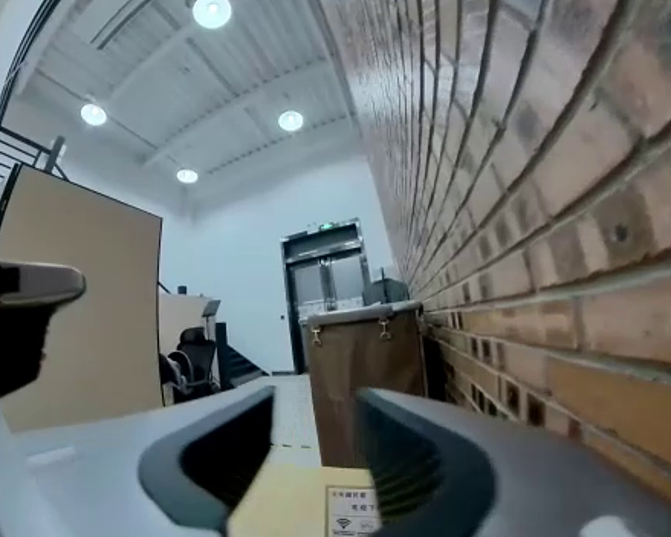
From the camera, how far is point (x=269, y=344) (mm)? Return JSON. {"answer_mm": 4805}
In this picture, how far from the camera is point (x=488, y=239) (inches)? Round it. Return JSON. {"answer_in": 13}
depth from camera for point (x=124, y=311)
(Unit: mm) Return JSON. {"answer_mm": 907}
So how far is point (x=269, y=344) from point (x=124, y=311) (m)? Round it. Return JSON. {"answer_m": 4.19}
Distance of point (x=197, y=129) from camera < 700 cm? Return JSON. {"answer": true}
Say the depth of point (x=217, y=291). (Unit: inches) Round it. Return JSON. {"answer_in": 209}
